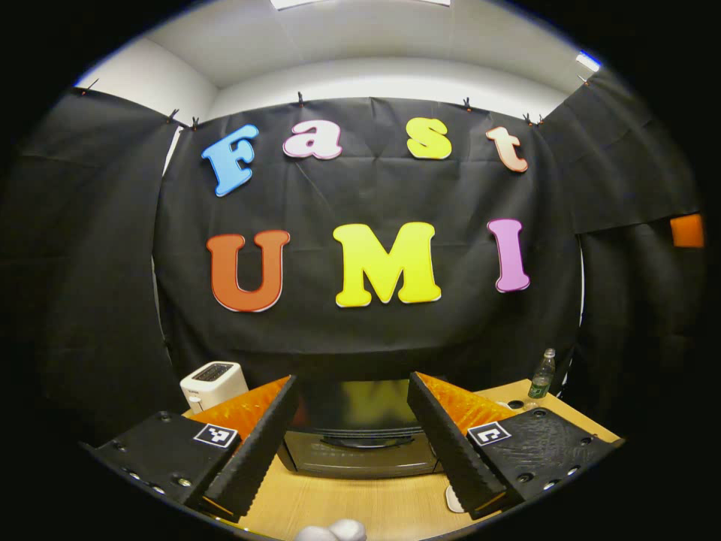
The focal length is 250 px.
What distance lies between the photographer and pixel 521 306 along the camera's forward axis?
700 mm

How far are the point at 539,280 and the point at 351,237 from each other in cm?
69.6

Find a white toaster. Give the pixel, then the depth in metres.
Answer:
(213, 384), 0.424 metres

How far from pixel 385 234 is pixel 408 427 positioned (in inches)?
22.92

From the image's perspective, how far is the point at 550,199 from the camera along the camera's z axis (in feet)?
2.187

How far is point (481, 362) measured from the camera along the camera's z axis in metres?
0.692

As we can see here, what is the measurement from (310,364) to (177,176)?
94.3 centimetres

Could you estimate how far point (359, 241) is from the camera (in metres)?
0.699

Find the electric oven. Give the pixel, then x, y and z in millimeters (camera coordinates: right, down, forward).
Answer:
[359, 436], at (0, 269, 266)

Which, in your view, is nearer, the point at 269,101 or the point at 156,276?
the point at 156,276

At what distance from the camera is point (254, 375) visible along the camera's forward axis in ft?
2.193

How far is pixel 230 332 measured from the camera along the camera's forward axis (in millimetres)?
666

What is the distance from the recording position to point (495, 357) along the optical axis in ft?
2.275

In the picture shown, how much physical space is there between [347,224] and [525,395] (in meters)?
0.812

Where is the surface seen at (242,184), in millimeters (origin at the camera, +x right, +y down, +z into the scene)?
(-404, -341, 711)

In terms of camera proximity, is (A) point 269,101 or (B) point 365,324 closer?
(B) point 365,324

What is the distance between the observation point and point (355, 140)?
28.94 inches

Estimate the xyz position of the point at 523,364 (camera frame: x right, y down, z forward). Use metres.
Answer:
(0.623, 0.397, 0.688)
